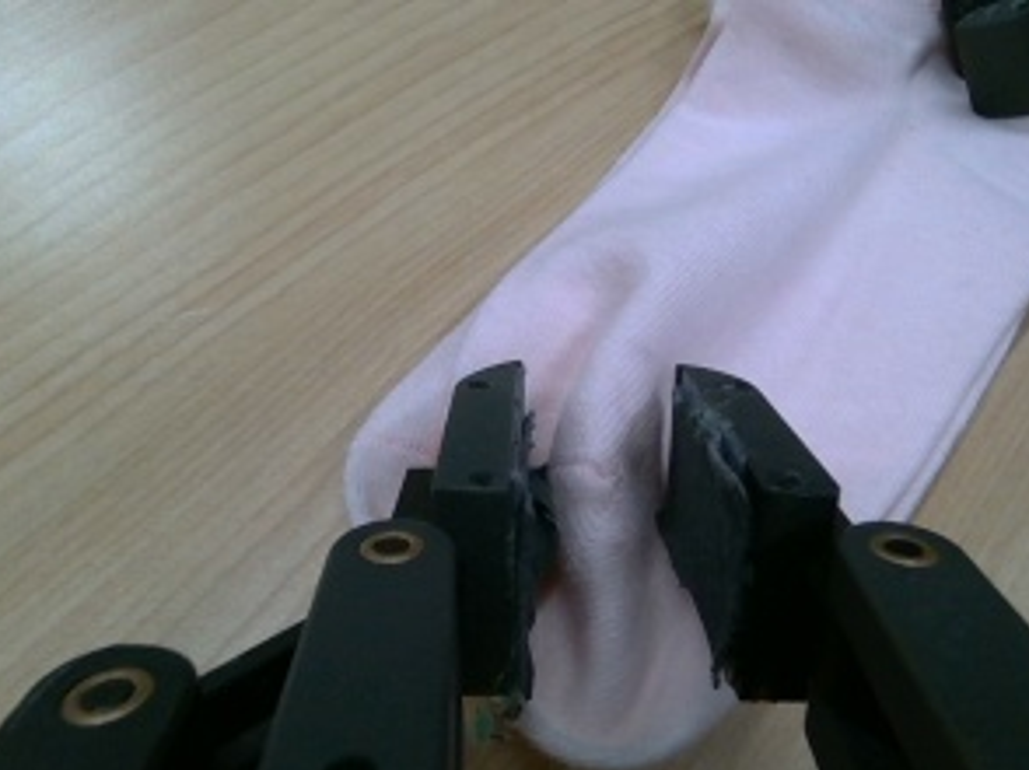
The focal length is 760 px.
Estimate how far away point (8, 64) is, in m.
0.149
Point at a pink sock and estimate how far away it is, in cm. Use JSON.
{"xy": [817, 243], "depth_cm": 13.1}
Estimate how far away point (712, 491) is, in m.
0.081
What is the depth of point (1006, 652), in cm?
5.6
